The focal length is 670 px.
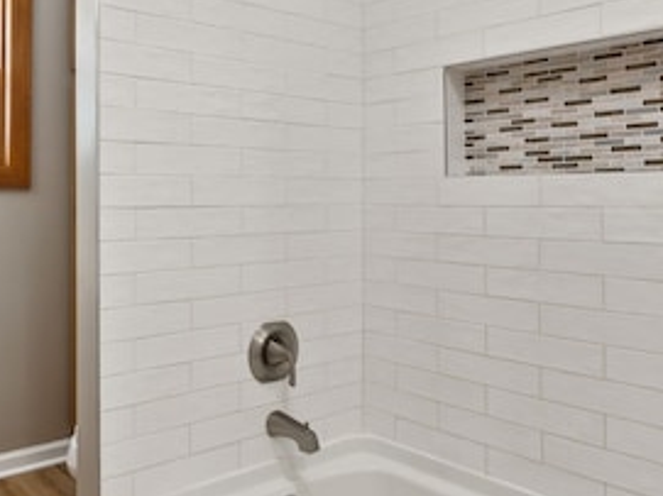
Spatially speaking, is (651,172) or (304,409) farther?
(304,409)

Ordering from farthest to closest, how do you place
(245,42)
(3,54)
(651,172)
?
(3,54) > (245,42) > (651,172)

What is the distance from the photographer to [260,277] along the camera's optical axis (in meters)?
1.86

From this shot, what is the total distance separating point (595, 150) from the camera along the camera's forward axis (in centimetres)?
164

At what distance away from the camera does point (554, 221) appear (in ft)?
5.34

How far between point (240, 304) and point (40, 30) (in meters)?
1.84

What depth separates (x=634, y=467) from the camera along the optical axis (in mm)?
1530

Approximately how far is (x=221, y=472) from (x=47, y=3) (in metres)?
2.22

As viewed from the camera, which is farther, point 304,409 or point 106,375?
point 304,409

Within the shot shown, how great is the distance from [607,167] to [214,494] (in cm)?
127

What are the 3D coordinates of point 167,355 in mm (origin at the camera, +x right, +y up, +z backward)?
(-413, -262, -1675)

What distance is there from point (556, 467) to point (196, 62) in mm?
1322

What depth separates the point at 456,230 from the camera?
1.83 metres

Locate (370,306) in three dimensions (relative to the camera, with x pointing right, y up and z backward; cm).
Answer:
(11, -17, -209)

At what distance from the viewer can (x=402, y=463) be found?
200 centimetres

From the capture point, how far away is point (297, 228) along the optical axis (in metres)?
1.93

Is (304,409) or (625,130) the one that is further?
(304,409)

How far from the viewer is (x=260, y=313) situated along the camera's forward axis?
6.12ft

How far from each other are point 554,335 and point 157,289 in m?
0.96

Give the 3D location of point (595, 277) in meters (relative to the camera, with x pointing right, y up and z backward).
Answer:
(0.59, -0.06, -1.56)

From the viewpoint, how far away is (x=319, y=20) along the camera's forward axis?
193 centimetres

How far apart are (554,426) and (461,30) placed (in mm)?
1019

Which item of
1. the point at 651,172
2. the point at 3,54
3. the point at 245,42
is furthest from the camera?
the point at 3,54
